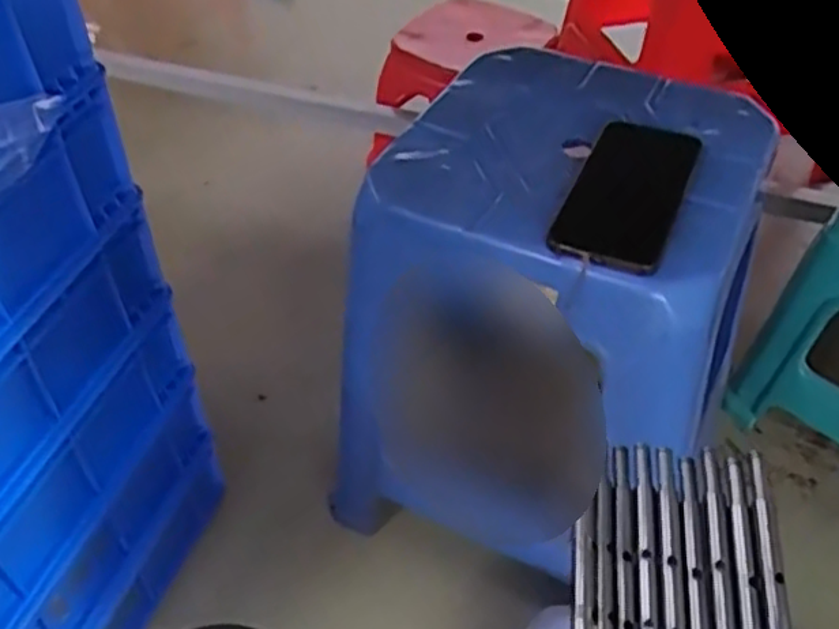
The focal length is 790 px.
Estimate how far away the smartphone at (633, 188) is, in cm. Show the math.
Edges: (649, 126), (599, 264)
True span across the view ≈ 10.3 cm
Span in pixels = √((649 − 599)² + (264 − 126)²) = 147 px
Distance = focal length × true span / span in pixels = 790 × 10.3 / 147 = 55.4 cm
